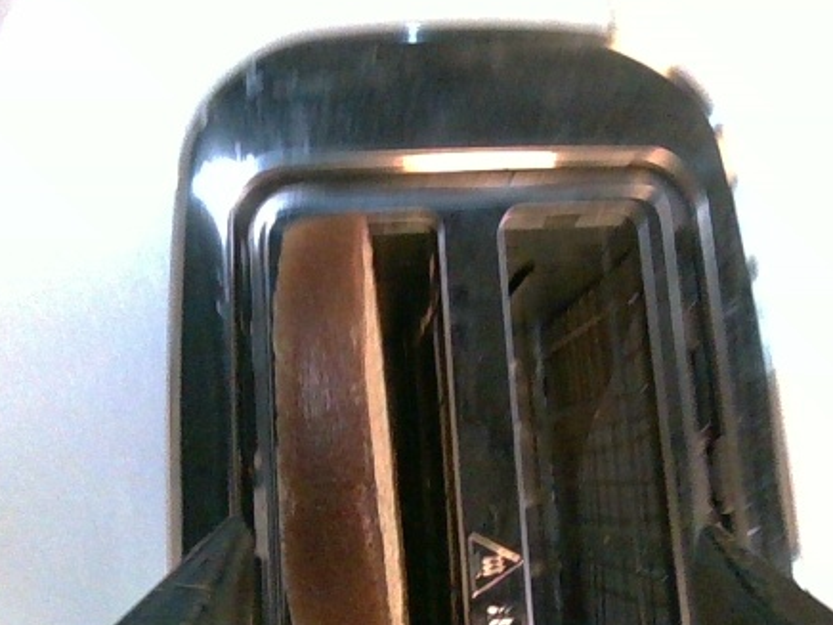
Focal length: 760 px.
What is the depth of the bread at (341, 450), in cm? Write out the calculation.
True span ~ 2.3 cm
Endpoints: (278, 456), (392, 446)
Span in pixels = sqrt((392 - 278)**2 + (456 - 446)**2) = 114 px
Depth = focal length * true span / span in pixels = 760 * 2.3 / 114 = 15.3 cm
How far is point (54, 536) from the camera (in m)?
0.354
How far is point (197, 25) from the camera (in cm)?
40.7
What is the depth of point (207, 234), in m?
0.192
